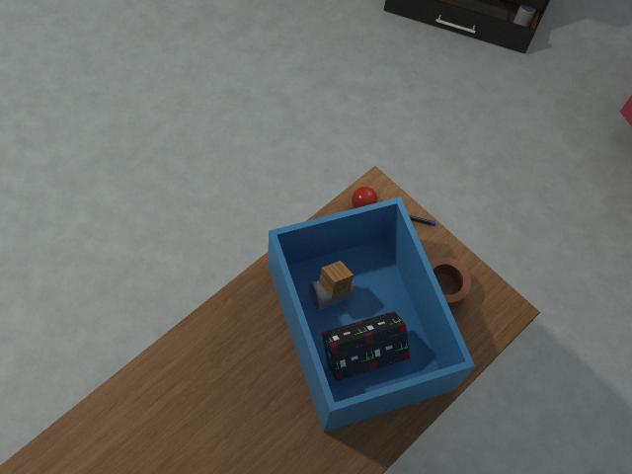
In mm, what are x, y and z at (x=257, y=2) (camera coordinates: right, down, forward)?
(-243, -971, 3067)

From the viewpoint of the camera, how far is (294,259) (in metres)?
1.690

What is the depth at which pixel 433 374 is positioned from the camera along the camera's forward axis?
1.434 m

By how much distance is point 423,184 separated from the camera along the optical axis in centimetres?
270.8

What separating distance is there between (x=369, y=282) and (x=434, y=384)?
1.025 ft

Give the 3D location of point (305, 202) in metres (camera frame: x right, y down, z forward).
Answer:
(-0.037, -0.121, 2.636)

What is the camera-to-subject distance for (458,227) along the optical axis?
2.633 meters

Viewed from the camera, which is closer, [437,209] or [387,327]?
[387,327]

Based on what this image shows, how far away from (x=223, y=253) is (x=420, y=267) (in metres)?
1.093

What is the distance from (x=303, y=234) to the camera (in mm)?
1593

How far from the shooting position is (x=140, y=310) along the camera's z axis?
240.5 cm

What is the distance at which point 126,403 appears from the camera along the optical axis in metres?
1.537

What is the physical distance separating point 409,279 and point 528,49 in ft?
5.798

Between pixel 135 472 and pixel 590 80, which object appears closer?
pixel 135 472

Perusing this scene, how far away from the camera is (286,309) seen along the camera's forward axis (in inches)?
62.68

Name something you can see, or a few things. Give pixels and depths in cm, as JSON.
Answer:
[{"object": "box", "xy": [365, 346], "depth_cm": 153.5}]

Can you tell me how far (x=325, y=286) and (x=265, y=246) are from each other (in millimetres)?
965

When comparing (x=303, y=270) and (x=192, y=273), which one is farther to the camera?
(x=192, y=273)
